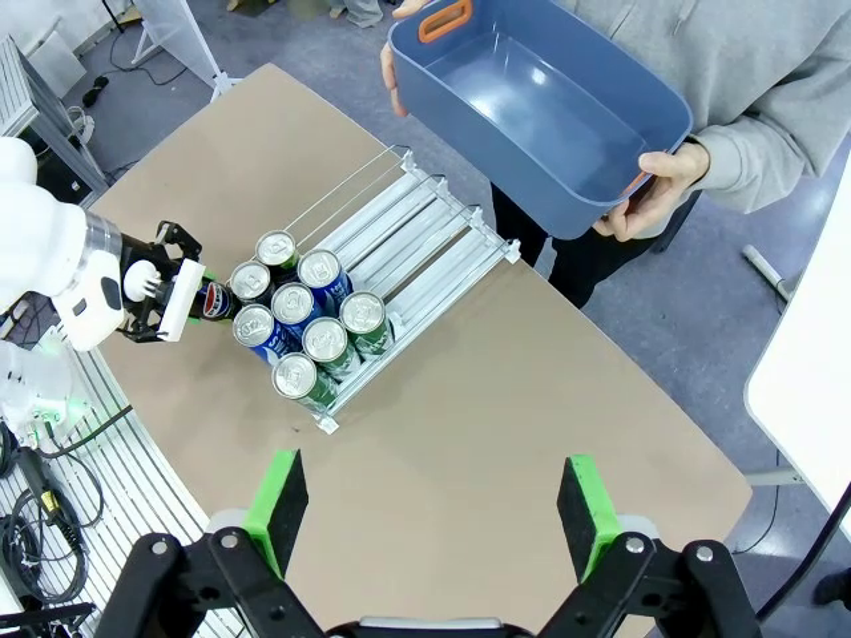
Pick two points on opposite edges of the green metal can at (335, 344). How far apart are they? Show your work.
Physical span ≈ 4.5 cm
Edge pixels: (318, 362), (346, 334)
Span in pixels = sqrt((346 - 318)^2 + (362 - 334)^2) = 40 px
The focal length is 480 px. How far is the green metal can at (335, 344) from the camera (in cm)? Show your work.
Distance = focal length * physical span / span in pixels = 480 * 4.5 / 40 = 54.0 cm
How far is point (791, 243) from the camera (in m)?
1.678
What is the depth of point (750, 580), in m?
1.292
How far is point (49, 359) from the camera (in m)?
0.749
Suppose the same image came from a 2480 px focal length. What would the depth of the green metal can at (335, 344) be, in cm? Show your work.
Distance = focal length * physical span / span in pixels = 2480 * 4.5 / 40 = 279.0 cm
